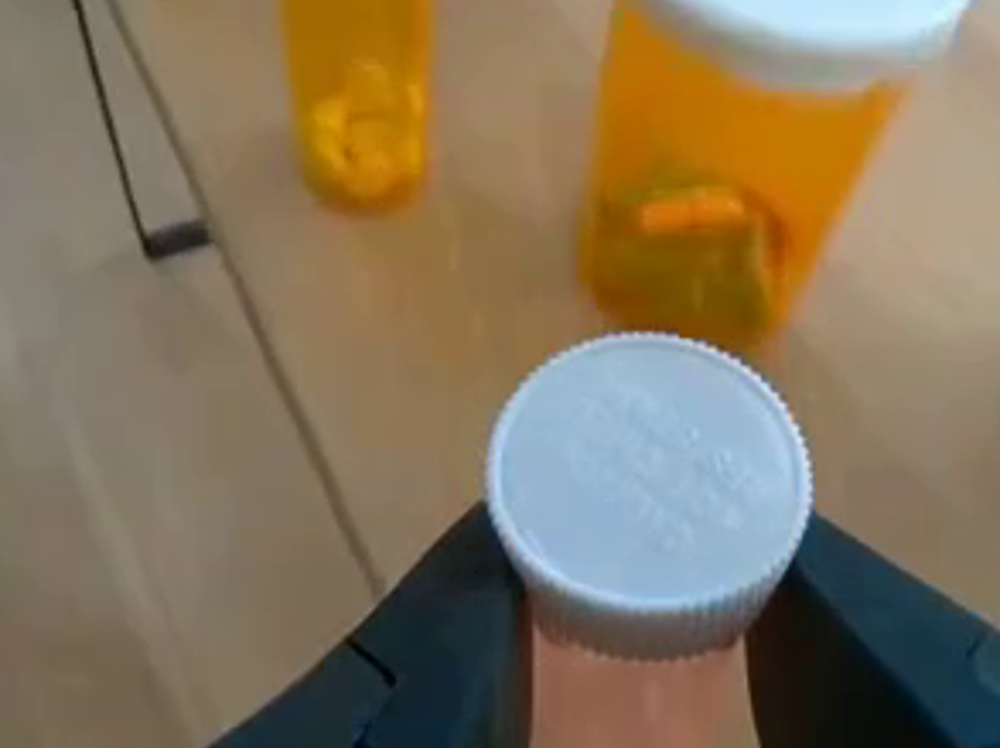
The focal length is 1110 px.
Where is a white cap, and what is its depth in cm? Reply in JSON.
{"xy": [646, 469], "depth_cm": 8.9}
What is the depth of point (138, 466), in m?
0.325
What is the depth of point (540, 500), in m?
0.088
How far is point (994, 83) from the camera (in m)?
0.227
